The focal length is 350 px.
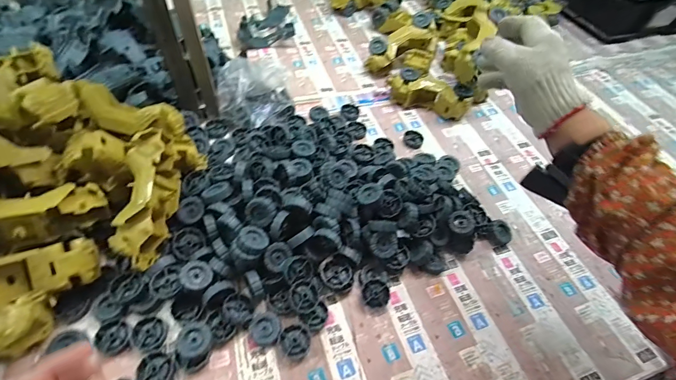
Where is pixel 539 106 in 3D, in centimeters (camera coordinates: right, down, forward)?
(22.3, -9.2, 38.7)

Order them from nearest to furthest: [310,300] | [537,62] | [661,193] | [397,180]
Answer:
[661,193]
[537,62]
[310,300]
[397,180]

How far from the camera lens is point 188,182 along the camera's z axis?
502 mm

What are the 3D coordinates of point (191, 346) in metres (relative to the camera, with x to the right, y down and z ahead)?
(-0.167, 0.178, 0.398)

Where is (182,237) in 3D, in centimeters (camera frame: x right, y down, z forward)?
(-20.6, 6.3, 46.2)

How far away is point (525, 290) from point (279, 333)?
1.141 ft

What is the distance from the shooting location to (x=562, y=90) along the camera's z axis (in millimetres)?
373

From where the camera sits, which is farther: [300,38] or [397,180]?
[300,38]

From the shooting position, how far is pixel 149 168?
43.9cm

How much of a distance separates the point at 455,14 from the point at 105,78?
0.777 meters

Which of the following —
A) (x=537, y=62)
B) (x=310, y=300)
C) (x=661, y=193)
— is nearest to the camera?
(x=661, y=193)

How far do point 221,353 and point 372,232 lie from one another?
0.240 meters

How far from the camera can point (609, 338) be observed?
0.466 metres

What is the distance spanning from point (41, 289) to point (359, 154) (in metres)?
0.463

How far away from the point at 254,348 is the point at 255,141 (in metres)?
0.310

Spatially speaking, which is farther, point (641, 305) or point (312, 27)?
point (312, 27)

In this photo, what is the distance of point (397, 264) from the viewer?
48.6 cm

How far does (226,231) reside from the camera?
1.490ft

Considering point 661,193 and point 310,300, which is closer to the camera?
point 661,193

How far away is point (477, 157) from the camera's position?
650mm

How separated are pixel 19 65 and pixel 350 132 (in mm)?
523

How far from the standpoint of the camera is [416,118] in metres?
0.702

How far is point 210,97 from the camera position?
612mm
